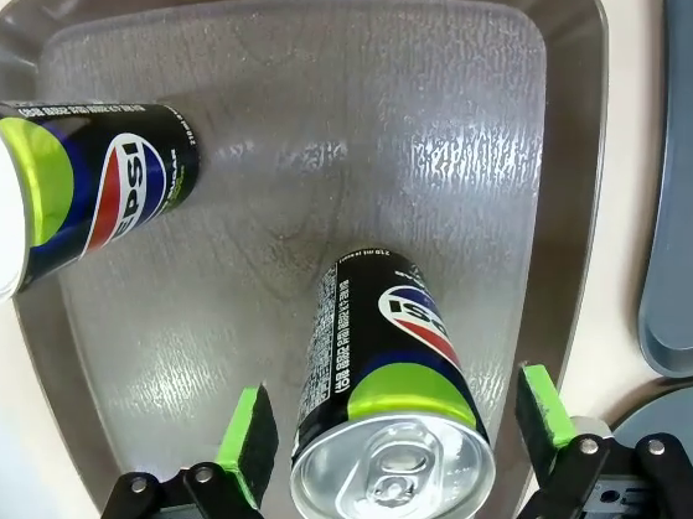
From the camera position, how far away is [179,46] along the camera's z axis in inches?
6.82

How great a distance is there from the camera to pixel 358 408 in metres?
0.099

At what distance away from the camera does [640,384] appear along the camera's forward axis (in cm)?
23.5

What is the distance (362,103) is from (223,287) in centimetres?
10.9

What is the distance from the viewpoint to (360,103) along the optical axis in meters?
0.181

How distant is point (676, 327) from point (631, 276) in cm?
5.7

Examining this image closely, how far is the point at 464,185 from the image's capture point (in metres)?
0.193

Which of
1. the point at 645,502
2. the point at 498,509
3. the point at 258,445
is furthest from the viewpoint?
the point at 498,509

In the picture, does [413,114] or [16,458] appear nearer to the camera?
[413,114]

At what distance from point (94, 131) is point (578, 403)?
278 mm

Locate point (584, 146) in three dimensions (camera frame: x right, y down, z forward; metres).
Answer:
(0.101, -0.049, 0.169)

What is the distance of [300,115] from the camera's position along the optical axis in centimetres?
18.4

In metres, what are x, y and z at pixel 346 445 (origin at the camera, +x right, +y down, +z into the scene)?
(0.000, 0.043, 0.097)

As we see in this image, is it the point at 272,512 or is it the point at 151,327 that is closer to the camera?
the point at 151,327

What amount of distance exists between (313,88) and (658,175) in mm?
176

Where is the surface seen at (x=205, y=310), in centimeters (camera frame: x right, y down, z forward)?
(-7.2, 2.5, 21.8)

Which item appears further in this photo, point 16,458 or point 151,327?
point 16,458

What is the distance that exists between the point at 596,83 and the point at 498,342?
0.446ft

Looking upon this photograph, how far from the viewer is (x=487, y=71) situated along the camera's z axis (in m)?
0.175

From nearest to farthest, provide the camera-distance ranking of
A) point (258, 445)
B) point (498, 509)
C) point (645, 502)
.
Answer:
point (645, 502) < point (258, 445) < point (498, 509)

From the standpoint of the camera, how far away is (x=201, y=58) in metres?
0.175

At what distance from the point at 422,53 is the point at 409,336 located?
0.120 m

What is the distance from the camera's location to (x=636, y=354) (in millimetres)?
227
